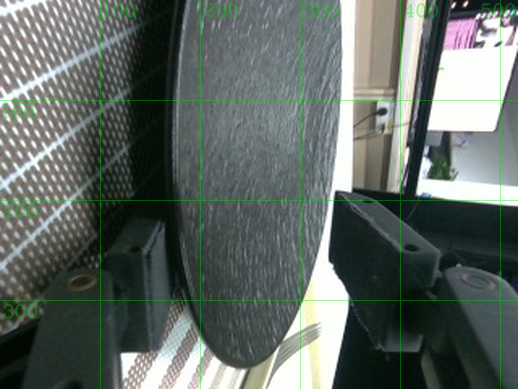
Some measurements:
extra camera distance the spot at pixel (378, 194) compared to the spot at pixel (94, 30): 156.1 cm.
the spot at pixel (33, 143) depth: 6.8 cm.
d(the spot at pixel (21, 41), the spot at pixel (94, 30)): 2.0 cm.
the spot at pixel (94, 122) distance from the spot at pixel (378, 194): 166.0 cm.
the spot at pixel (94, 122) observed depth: 8.3 cm.
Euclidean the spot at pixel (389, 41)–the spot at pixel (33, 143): 160.0 cm.
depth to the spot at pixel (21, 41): 6.3 cm.
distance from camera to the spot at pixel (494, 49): 194.6 cm.
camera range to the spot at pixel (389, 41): 144.3 cm.
